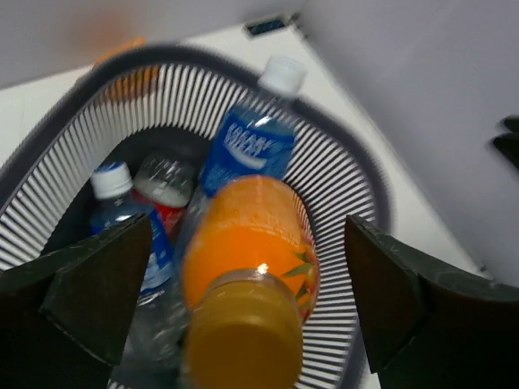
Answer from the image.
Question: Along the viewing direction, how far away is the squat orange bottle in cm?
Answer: around 13.1cm

